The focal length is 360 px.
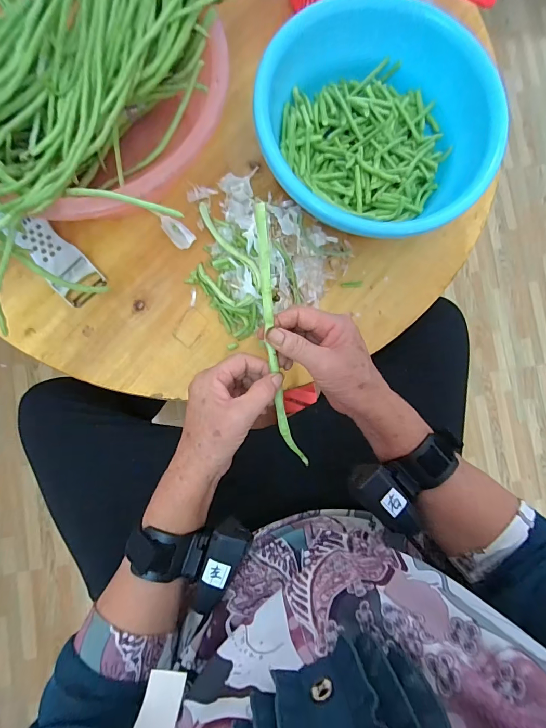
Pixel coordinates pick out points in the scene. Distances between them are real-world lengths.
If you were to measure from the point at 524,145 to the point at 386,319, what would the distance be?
970 millimetres

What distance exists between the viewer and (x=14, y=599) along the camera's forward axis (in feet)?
2.75

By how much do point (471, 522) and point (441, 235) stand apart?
376 mm

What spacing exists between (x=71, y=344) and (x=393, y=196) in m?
0.44

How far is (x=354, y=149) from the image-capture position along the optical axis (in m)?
0.47

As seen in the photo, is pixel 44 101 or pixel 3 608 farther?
pixel 3 608

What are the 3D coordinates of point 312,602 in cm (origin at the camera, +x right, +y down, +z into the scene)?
(2.8, 17.2, 26.4)

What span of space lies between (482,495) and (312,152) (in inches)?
17.56

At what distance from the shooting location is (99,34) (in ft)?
1.18

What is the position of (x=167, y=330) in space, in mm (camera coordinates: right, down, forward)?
(-137, -44, 469)

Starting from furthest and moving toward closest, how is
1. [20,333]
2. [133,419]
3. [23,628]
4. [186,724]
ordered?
[23,628]
[133,419]
[20,333]
[186,724]

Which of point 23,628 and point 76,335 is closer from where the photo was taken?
point 76,335

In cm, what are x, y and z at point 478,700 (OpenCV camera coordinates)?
(9.4, 15.3, 16.7)

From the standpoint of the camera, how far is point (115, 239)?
1.536 ft

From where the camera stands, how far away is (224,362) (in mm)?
316

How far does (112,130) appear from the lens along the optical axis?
0.40m

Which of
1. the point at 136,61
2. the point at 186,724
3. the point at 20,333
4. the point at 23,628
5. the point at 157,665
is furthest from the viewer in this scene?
the point at 23,628

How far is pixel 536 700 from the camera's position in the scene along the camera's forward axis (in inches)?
6.63

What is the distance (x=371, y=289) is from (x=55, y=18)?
1.463 ft

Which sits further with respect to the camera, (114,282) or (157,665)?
(114,282)

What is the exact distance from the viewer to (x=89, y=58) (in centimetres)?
36.6

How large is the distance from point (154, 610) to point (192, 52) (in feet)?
1.81

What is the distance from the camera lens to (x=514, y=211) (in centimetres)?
101.4
